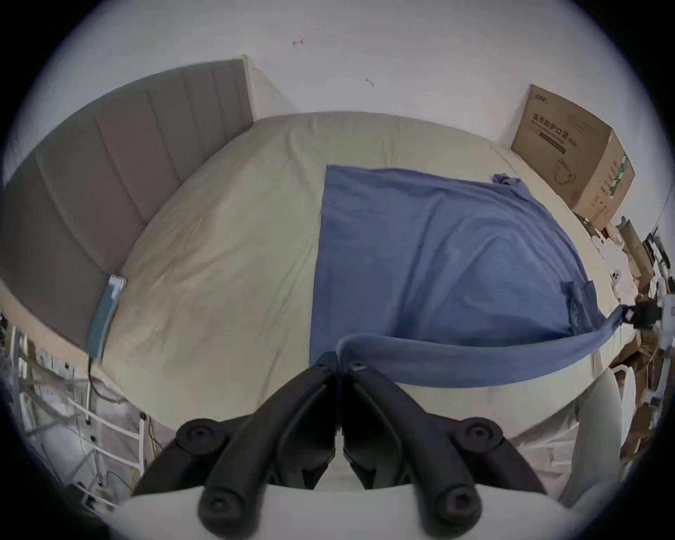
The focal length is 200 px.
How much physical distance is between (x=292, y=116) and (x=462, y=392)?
1088 millimetres

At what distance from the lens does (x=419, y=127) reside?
2.185ft

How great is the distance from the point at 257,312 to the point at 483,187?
53.0cm

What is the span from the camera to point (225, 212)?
32.0 cm

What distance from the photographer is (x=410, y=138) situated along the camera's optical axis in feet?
1.782

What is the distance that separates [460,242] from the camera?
27.7 centimetres

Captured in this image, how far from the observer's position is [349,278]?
0.786 feet

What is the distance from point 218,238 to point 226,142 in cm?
58.3

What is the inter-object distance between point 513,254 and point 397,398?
1.191 ft

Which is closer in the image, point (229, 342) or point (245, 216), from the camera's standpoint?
point (229, 342)

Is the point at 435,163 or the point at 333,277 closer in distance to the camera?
the point at 333,277

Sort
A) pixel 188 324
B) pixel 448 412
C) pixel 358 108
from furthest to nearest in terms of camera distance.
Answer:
pixel 358 108
pixel 188 324
pixel 448 412

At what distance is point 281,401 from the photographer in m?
0.062

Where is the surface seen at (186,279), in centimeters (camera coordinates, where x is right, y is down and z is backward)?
(-22.1, 1.2, -23.9)

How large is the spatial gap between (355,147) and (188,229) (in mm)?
446

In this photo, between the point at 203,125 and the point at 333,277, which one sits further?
the point at 203,125

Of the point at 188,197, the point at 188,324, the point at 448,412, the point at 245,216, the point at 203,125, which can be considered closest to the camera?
the point at 448,412

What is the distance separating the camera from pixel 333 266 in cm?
25.0

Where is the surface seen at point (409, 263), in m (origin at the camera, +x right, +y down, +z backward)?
(0.094, -0.010, -0.252)

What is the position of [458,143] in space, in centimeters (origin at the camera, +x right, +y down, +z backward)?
(47.3, -50.0, -58.5)

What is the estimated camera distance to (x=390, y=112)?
2.552ft

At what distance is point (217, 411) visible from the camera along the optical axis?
0.489 feet

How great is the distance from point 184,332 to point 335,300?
196mm
